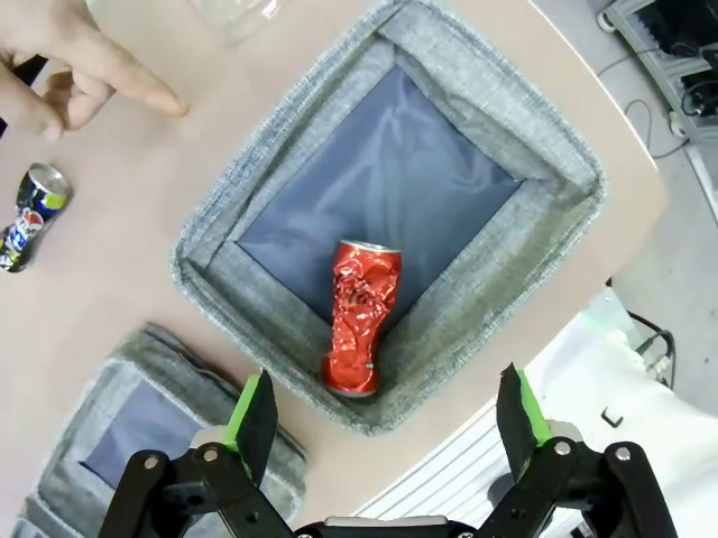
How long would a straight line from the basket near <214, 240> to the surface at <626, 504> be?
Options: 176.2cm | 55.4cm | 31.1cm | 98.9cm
31.1cm
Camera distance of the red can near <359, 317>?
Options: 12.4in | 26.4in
12.4in
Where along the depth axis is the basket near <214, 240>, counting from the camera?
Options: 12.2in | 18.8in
12.2in
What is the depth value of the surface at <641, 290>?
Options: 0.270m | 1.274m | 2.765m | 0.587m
1.274m
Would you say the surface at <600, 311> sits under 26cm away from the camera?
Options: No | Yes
No
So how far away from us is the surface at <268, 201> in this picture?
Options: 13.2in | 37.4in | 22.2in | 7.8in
13.2in
